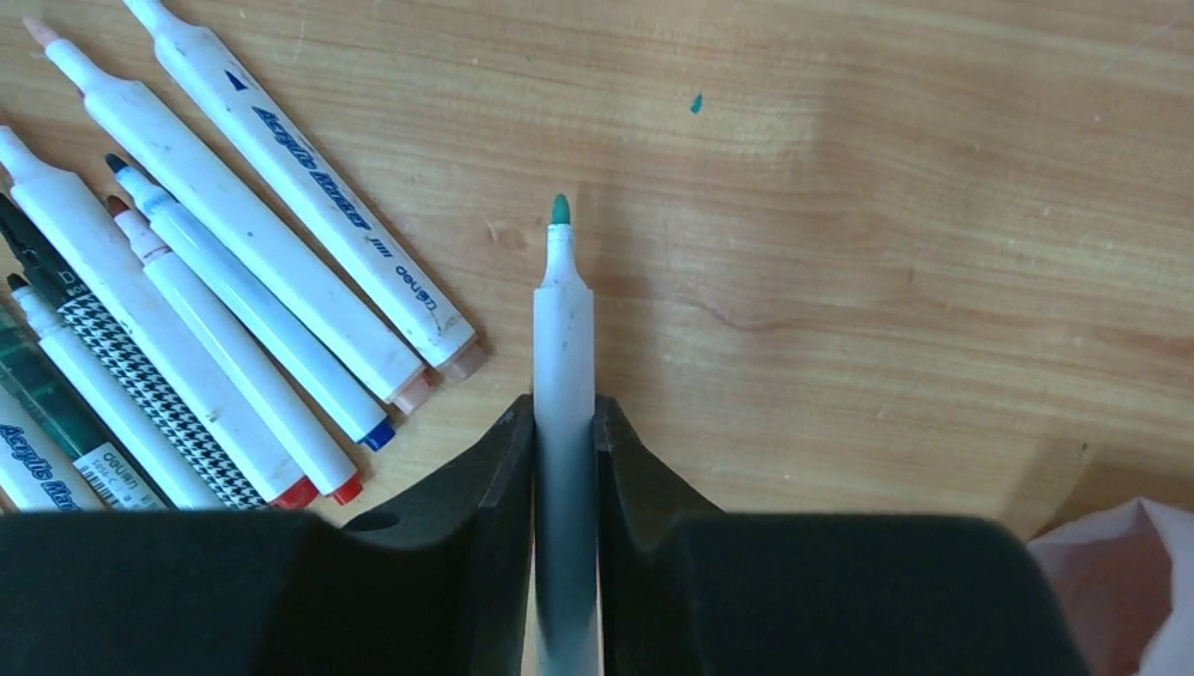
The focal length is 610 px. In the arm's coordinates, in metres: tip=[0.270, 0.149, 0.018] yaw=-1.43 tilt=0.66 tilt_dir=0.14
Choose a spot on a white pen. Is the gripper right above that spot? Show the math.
White pen: at (296, 348)
Where the gripper would land: (567, 413)
Gap right in the picture ≈ -0.063 m
Gap up in the picture ≈ 0.017 m
Picture right, in the arm's axes = (cos(yaw), sin(yaw)) = (cos(-1.43), sin(-1.43)) = (0.140, -0.990)
Picture up, in the arm's axes = (-sin(yaw), cos(yaw)) = (0.990, 0.140)
Move = gap right × picture right + gap up × picture up = -0.063 × (0.140, -0.990) + 0.017 × (0.990, 0.140) = (0.008, 0.065) m
Target = tip + move = (0.270, 0.149) + (0.008, 0.065) = (0.278, 0.214) m
Distance to move = √(0.008² + 0.065²) = 0.065 m
Lined up (within 0.02 m)? 0.065 ≥ 0.02, so no
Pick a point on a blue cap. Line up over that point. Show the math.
Blue cap: at (379, 437)
Where the gripper would land: (567, 413)
Gap right in the picture ≈ -0.046 m
Gap up in the picture ≈ -0.006 m
Picture right, in the arm's axes = (cos(yaw), sin(yaw)) = (cos(-1.43), sin(-1.43)) = (0.140, -0.990)
Picture up, in the arm's axes = (-sin(yaw), cos(yaw)) = (0.990, 0.140)
Move = gap right × picture right + gap up × picture up = -0.046 × (0.140, -0.990) + (-0.006) × (0.990, 0.140) = (-0.012, 0.045) m
Target = tip + move = (0.270, 0.149) + (-0.012, 0.045) = (0.258, 0.194) m
Distance to move = √((-0.012)² + 0.045²) = 0.047 m
Lined up before the move (within 0.02 m)? 0.047 ≥ 0.02, so no
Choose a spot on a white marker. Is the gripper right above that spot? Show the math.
White marker: at (196, 59)
Where the gripper would land: (567, 413)
Gap right in the picture ≈ -0.077 m
Gap up in the picture ≈ 0.080 m
Picture right, in the arm's axes = (cos(yaw), sin(yaw)) = (cos(-1.43), sin(-1.43)) = (0.140, -0.990)
Picture up, in the arm's axes = (-sin(yaw), cos(yaw)) = (0.990, 0.140)
Move = gap right × picture right + gap up × picture up = -0.077 × (0.140, -0.990) + 0.080 × (0.990, 0.140) = (0.068, 0.087) m
Target = tip + move = (0.270, 0.149) + (0.068, 0.087) = (0.338, 0.236) m
Distance to move = √(0.068² + 0.087²) = 0.110 m
Lined up (within 0.02 m)? 0.110 ≥ 0.02, so no
